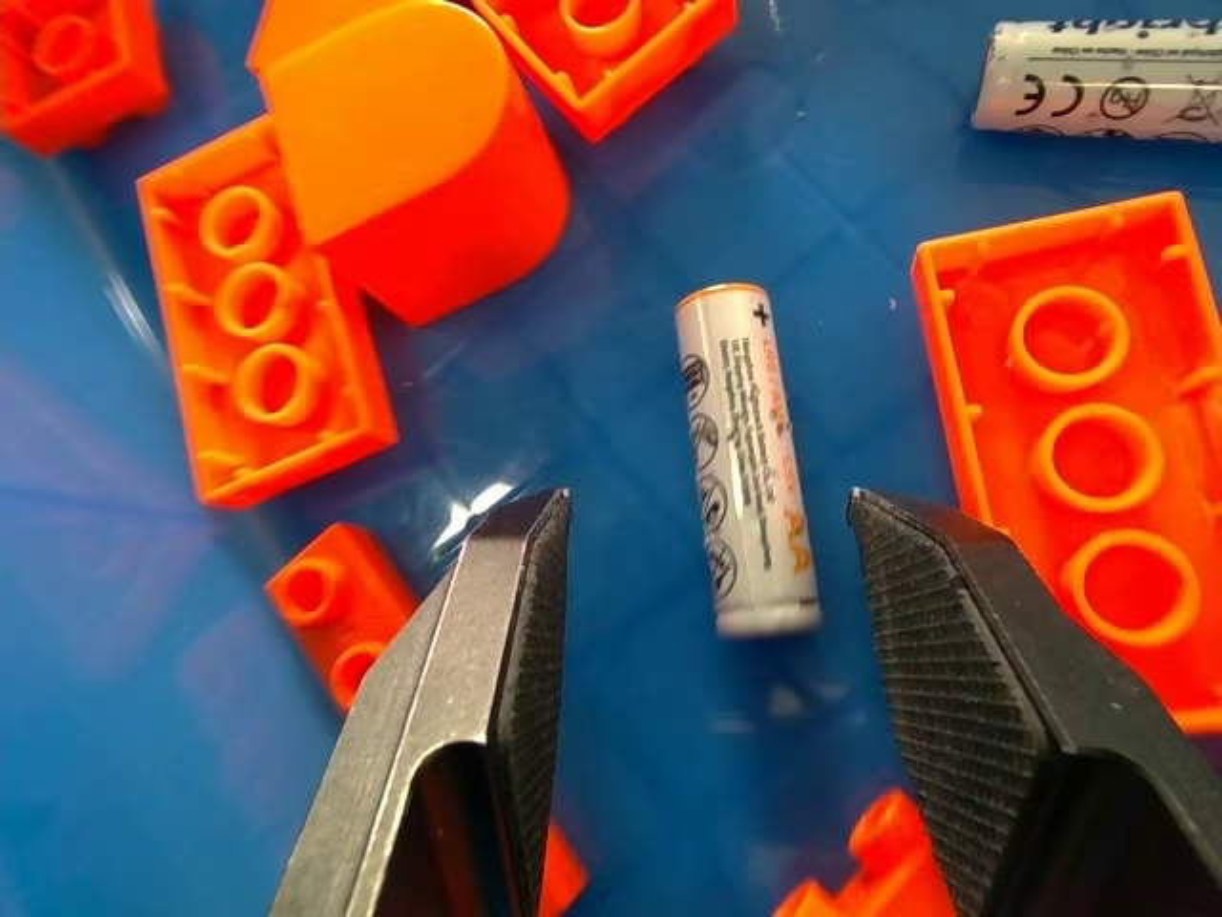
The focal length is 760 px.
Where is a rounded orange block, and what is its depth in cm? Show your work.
Location: (417, 155)
Opposite edges: (286, 182), (529, 101)
Size in pixels = √((529 - 286)² + (182 - 101)²) = 256 px
Actual size ≈ 3.7 cm
Depth = focal length · actual size / size in pixels = 760 · 3.7 / 256 = 11.0 cm
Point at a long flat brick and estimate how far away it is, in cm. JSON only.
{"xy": [1081, 440], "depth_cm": 9.8}
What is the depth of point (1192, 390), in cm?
9.5
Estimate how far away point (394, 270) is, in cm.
11.7
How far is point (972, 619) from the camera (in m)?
0.07
